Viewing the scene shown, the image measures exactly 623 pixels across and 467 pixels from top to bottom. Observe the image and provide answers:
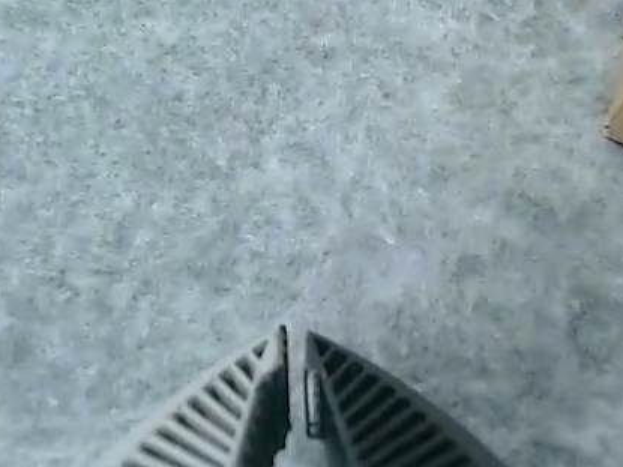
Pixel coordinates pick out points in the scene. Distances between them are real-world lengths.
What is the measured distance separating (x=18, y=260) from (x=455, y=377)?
11.9 cm

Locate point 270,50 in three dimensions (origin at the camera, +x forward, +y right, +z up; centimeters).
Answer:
(21.3, -1.2, 5.6)

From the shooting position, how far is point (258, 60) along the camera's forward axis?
211mm

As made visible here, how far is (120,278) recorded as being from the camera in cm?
18.3

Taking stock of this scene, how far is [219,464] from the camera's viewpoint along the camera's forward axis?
9.4 cm

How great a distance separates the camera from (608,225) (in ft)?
0.621

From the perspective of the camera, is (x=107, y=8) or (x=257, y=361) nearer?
(x=257, y=361)

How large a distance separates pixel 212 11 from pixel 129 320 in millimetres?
101

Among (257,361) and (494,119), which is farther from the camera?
(494,119)

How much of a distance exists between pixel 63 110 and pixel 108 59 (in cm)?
2.1

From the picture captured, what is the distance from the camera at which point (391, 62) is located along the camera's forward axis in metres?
0.211

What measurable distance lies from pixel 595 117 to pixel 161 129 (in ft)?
0.428

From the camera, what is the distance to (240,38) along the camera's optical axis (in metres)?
0.214

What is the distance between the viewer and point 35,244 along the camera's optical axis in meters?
0.188

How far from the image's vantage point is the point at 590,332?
6.95 inches

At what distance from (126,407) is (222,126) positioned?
83 millimetres

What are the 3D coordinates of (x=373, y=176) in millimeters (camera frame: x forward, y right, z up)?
(196, 18, 17)

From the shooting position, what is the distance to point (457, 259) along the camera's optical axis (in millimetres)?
185

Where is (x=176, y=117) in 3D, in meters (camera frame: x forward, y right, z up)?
(0.203, -0.039, 0.034)

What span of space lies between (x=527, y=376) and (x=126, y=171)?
0.404 feet
